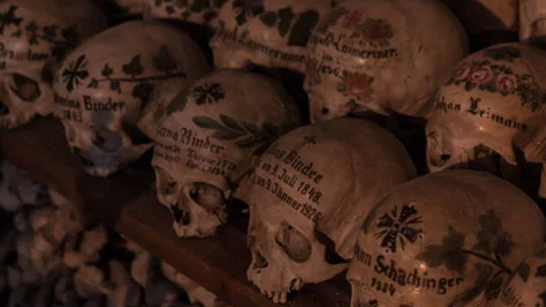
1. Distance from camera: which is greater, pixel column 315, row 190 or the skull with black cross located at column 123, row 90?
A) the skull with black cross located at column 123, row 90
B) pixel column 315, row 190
A
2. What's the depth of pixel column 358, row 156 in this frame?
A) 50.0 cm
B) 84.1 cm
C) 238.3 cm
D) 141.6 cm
D
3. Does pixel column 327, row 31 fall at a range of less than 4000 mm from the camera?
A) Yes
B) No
A
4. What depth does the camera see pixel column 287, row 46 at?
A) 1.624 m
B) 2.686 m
A
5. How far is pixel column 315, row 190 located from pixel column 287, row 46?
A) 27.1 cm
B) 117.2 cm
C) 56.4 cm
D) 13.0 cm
A
